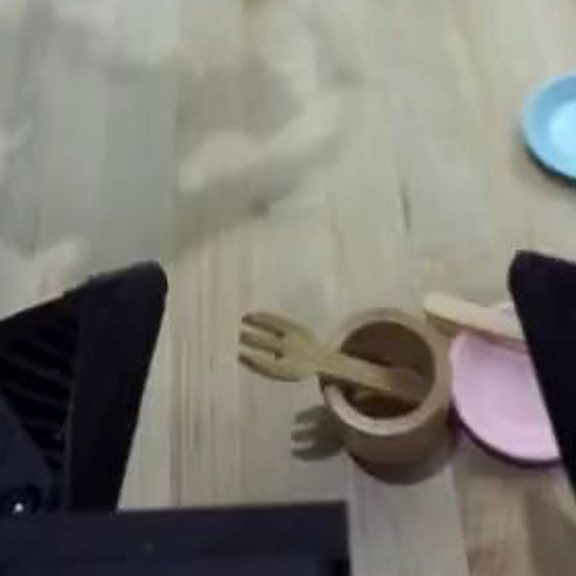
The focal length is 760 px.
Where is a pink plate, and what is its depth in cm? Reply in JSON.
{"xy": [496, 389], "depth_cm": 37.0}
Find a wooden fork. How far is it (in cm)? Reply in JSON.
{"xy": [285, 354], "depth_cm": 32.1}
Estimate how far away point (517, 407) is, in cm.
36.5
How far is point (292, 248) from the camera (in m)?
0.428
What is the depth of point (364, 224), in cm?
43.1
